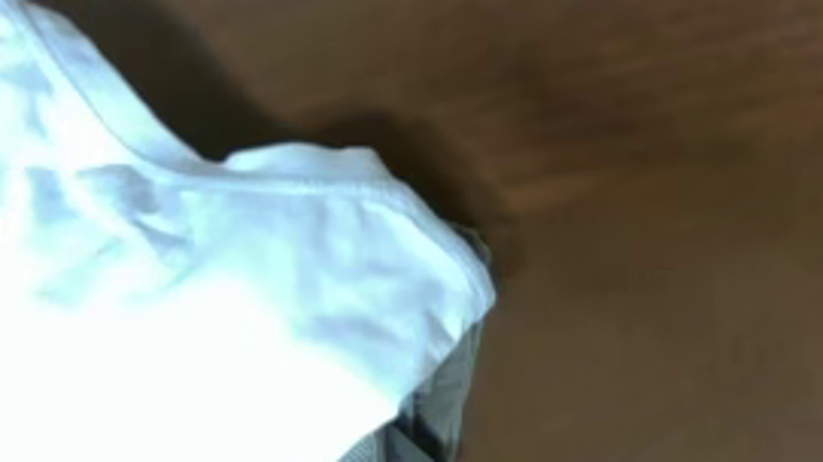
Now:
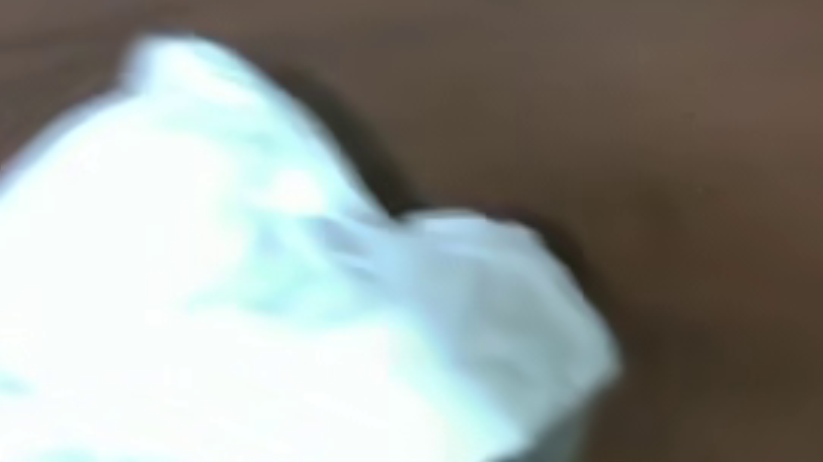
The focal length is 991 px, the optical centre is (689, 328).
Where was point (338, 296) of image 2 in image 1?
[147, 266]
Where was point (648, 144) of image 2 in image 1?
[514, 2]
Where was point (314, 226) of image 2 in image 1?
[103, 180]
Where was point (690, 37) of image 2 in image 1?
out of view
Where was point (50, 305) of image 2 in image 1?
out of view
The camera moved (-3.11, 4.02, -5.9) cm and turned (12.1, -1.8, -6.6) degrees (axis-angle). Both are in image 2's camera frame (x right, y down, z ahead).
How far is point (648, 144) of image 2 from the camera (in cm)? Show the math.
Same point in image 1: (514, 2)
Lens distortion: small
With the camera's turn undone = (514, 2) rotated by (-12.1, 1.8, 6.6) degrees = (578, 207)
Shift in x = 578 - 648 = -70 px
Pixels from centre = 578 - 689 = -111 px
Depth = (focal length * move right - pixels from centre * move ahead) / shift = (991 * (-3.11) - (-111) * (-5.9)) / (-70) = (-3082.01 - 654.9) / (-70) = -3736.91 / (-70) = 53.4 cm
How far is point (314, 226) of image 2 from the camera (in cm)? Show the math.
Same point in image 1: (103, 180)
Lens distortion: small
With the camera's turn undone = (103, 180) rotated by (-12.1, 1.8, 6.6) degrees = (161, 328)
Shift in x = 161 - 314 = -153 px
Pixels from centre = 161 - 689 = -528 px
Depth = (focal length * move right - pixels from centre * move ahead) / shift = (991 * (-3.11) - (-528) * (-5.9)) / (-153) = (-3082.01 - 3115.2) / (-153) = -6197.21 / (-153) = 40.5 cm
